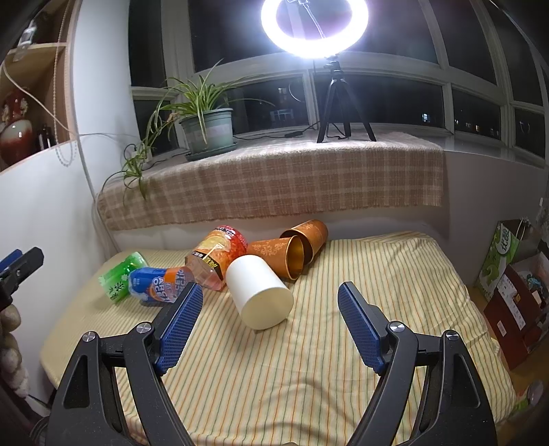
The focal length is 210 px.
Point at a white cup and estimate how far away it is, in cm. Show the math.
Position in the image: (264, 301)
Opposite edges: (234, 302), (280, 279)
Size in the image = √((280 − 234)² + (302 − 279)²) = 51 px
True size ≈ 6.6 cm
Depth = focal length × true size / size in the image = 210 × 6.6 / 51 = 27.2 cm
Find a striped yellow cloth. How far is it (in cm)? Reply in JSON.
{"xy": [296, 381], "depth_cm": 19.4}
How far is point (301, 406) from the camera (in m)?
0.165
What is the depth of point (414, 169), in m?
0.348
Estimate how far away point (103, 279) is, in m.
0.321
